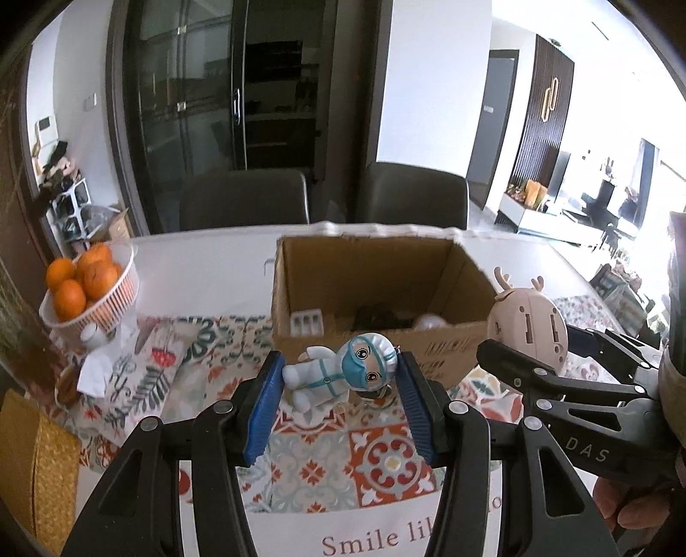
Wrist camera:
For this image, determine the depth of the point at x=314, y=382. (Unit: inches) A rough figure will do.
roughly 4 in
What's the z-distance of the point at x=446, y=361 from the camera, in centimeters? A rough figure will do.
roughly 26 cm
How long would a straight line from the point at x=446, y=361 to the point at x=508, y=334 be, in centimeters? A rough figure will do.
roughly 14 cm
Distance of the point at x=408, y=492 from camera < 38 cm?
yes
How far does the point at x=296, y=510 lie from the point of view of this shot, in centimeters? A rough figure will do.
roughly 21 cm
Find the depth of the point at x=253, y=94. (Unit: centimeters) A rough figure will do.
roughly 246 cm
